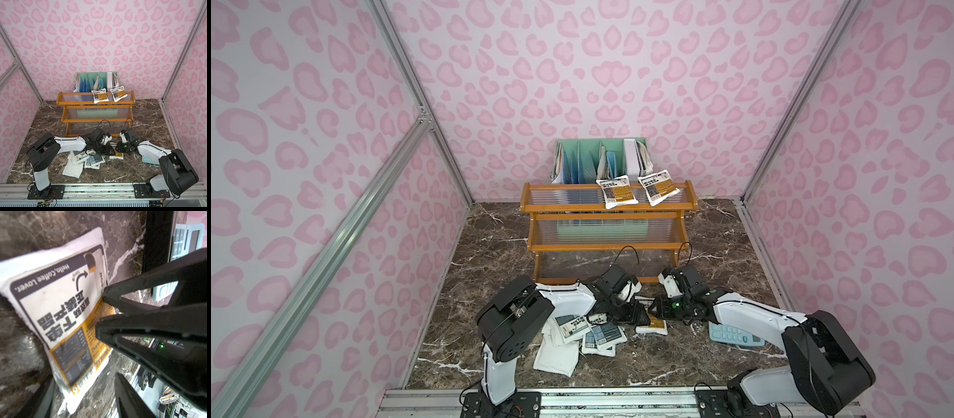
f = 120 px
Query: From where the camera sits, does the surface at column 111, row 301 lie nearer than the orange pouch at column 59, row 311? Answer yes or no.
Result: no
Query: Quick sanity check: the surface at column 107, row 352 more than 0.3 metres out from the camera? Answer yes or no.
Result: no
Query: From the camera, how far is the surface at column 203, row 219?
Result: 0.404 metres
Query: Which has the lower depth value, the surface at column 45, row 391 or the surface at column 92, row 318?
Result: the surface at column 45, row 391
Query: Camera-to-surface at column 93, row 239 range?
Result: 0.094 metres
